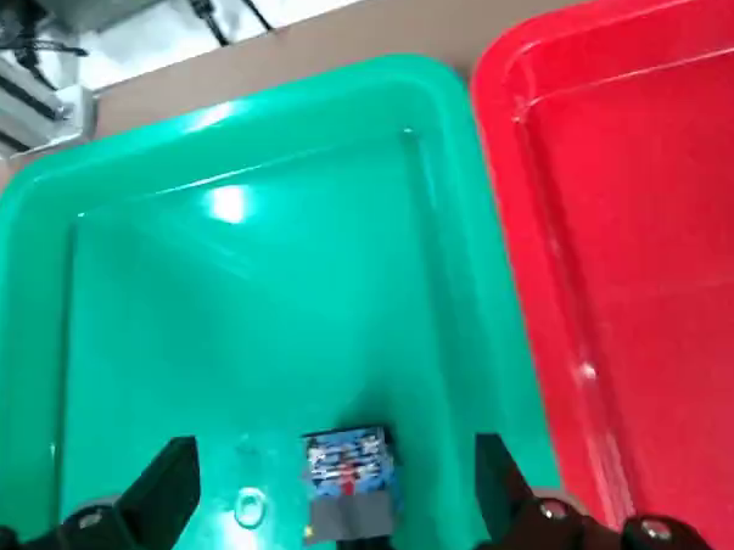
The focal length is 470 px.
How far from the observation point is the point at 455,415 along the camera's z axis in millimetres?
201

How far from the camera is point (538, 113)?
22.7 cm

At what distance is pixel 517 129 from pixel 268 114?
119 millimetres

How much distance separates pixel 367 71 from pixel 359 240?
0.266 feet

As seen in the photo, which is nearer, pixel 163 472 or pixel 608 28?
pixel 163 472

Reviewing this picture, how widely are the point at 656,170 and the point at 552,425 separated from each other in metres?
0.126

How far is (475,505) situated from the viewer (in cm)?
19.1

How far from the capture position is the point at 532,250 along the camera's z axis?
0.602 feet

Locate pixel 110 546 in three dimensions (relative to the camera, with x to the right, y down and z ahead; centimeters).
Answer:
(-4.7, 4.9, 8.5)

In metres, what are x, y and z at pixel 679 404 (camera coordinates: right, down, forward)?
(0.123, 0.051, 0.184)

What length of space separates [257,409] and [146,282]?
0.317 feet

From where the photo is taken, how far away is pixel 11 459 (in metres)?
0.228

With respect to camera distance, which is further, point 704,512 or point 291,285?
point 291,285

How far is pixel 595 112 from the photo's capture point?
8.72 inches

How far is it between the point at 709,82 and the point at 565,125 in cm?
6.5

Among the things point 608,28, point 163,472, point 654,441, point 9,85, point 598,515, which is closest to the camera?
point 163,472

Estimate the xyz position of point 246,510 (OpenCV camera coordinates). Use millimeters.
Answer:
(-55, 107, 213)

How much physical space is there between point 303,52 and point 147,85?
0.105m

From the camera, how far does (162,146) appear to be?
0.798ft

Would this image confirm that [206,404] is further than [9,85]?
No

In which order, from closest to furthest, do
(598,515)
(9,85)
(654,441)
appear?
1. (598,515)
2. (654,441)
3. (9,85)

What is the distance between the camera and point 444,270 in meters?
0.218

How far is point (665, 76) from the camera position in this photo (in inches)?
8.59
